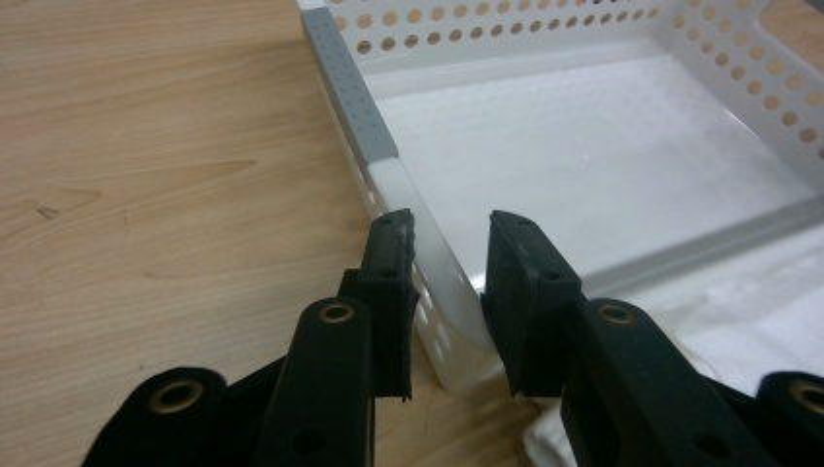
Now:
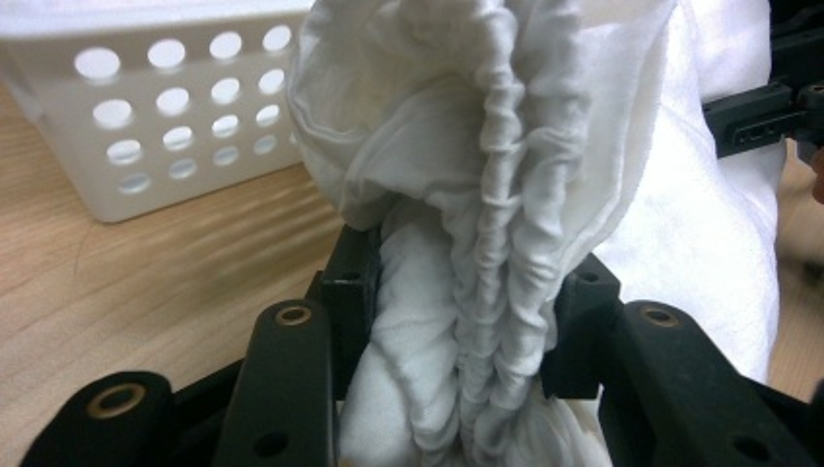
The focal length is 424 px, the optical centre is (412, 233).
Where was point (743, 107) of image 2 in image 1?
out of view
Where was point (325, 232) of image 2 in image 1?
hidden
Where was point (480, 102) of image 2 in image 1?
out of view
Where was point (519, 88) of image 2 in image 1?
out of view
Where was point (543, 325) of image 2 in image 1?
moved
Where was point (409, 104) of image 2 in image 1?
out of view
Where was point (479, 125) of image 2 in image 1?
out of view
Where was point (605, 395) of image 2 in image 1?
on the gripper
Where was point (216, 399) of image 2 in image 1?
on the gripper
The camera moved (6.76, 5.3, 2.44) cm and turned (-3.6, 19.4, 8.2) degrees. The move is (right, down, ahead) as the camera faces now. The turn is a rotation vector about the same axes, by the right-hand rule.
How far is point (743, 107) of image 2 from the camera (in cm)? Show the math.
In image 1: out of view, so can't triangulate
Depth by eye ≈ 16.2 cm
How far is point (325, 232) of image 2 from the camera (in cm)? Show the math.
In image 1: hidden, so can't triangulate
Depth by eye ≈ 17.4 cm
